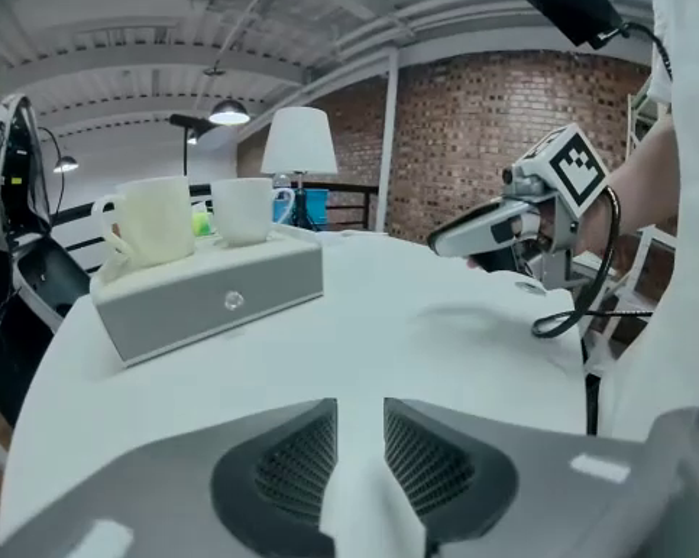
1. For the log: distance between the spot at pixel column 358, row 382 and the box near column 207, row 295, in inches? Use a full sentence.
Going straight from the spot at pixel column 358, row 382 to the box near column 207, row 295 covers 6.3 inches.
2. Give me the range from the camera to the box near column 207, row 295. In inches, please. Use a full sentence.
The camera is separated from the box near column 207, row 295 by 7.5 inches.
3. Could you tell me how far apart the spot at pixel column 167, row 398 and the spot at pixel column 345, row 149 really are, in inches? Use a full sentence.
Taking depth into account, the spot at pixel column 167, row 398 and the spot at pixel column 345, row 149 are 128.5 inches apart.
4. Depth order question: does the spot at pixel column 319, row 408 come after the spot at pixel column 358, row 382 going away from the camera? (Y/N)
N
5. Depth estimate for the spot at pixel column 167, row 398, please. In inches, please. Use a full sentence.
The distance between the camera and the spot at pixel column 167, row 398 comes out to 5.0 inches.
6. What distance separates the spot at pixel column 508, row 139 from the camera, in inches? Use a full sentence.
The image puts the spot at pixel column 508, row 139 at a depth of 55.6 inches.
